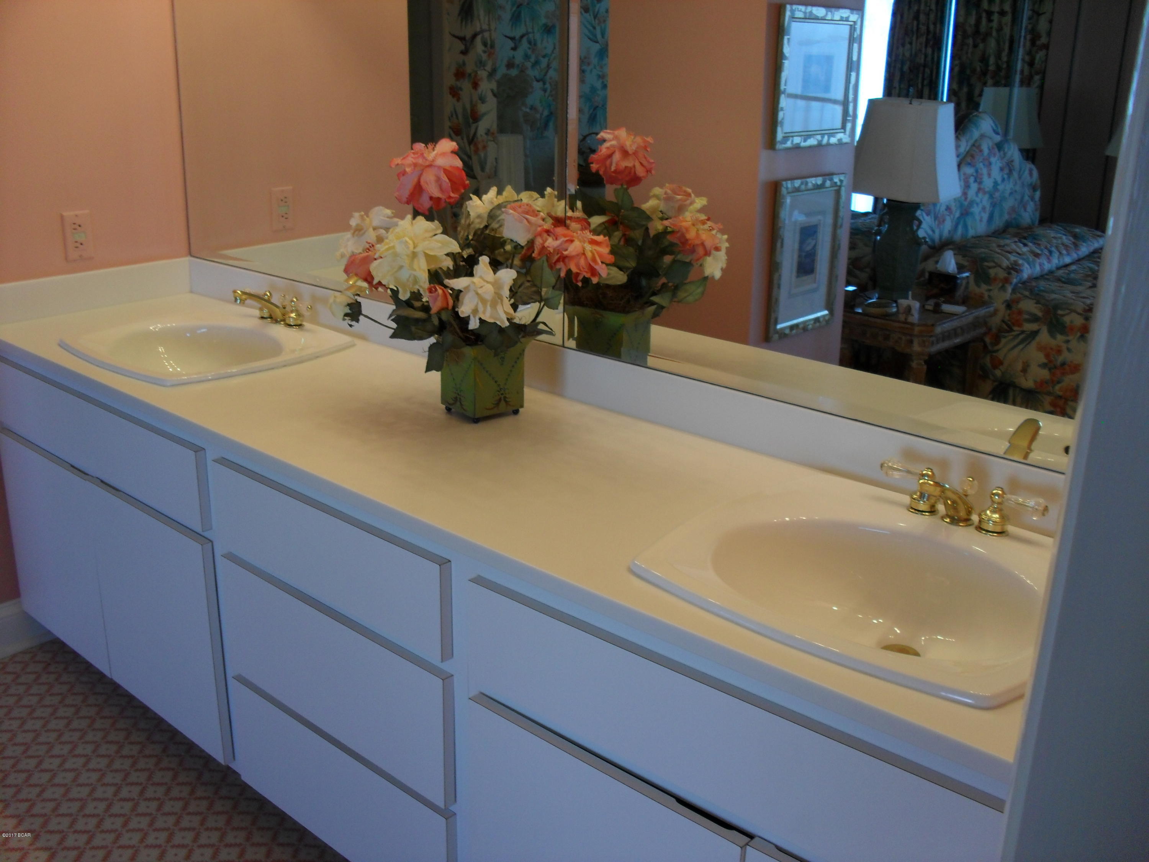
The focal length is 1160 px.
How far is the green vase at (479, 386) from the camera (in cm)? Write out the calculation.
Edges: (440, 381), (524, 381)
True size ≈ 14.2 cm
Size in pixels = 524 - 440 = 84 px
Depth = focal length · true size / size in pixels = 1160 · 14.2 / 84 = 196.1 cm
